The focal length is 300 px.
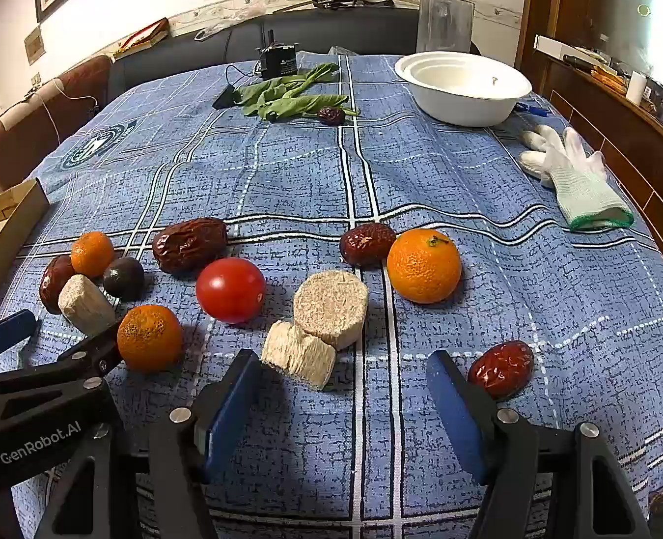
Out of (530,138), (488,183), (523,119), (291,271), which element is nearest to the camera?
(291,271)

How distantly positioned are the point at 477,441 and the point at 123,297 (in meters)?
0.177

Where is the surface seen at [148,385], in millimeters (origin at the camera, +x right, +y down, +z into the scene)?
(-85, 53, 113)

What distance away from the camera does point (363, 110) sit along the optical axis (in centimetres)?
29.2

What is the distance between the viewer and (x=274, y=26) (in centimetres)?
93.1

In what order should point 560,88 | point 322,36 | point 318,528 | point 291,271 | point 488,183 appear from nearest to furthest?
point 318,528
point 291,271
point 488,183
point 560,88
point 322,36

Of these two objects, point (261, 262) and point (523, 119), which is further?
point (523, 119)

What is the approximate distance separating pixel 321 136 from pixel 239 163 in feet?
0.244

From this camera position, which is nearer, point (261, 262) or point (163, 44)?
point (261, 262)

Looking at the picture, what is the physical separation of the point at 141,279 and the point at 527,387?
0.659 feet

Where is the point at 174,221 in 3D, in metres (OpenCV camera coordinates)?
(-0.109, -0.034, 0.188)

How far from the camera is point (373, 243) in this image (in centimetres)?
14.5

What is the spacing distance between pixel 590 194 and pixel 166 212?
1.048 feet

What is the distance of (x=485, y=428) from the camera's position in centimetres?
6.4

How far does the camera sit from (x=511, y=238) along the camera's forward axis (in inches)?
6.51

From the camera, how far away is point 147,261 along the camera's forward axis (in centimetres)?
16.6

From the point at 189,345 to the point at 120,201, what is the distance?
16.6 cm

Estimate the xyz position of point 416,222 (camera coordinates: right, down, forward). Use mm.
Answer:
(47, -26, 162)

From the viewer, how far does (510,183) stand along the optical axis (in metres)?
0.184

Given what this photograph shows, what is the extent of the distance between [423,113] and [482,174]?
0.116 m

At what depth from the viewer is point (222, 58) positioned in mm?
1013

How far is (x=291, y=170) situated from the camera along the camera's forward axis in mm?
214

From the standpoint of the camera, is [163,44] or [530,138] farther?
[163,44]
